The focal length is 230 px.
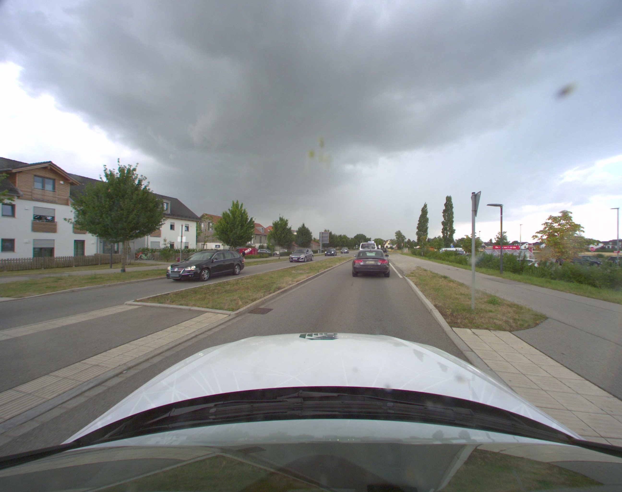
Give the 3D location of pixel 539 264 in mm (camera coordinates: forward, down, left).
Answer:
(17922, 1485, -17269)

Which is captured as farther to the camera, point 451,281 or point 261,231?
point 261,231

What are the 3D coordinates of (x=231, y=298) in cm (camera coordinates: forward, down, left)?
(668, 152, 239)

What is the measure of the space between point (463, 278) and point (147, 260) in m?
31.9

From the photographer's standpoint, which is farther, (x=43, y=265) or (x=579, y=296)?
(x=43, y=265)

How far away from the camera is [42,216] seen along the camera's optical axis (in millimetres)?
21418

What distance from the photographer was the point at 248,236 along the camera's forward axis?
2551 centimetres

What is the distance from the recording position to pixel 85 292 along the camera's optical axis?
27.6ft

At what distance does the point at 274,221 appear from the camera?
125 feet

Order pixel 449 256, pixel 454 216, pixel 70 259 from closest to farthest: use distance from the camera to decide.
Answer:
pixel 70 259 → pixel 449 256 → pixel 454 216

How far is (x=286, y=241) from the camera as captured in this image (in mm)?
37168

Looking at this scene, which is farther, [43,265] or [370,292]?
[43,265]

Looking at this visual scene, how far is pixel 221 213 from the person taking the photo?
25266mm

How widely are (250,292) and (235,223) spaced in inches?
744

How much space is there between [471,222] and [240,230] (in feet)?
74.0

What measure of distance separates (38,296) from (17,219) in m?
20.9

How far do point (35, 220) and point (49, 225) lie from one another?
955 millimetres

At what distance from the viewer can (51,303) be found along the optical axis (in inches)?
261

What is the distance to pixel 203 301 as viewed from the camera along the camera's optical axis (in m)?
6.39

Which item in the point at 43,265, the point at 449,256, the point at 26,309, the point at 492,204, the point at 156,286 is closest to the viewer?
the point at 26,309

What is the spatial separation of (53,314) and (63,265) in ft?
68.6

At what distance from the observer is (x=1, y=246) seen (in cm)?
1905

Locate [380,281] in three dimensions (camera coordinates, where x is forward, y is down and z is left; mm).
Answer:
(10248, 1590, -2867)
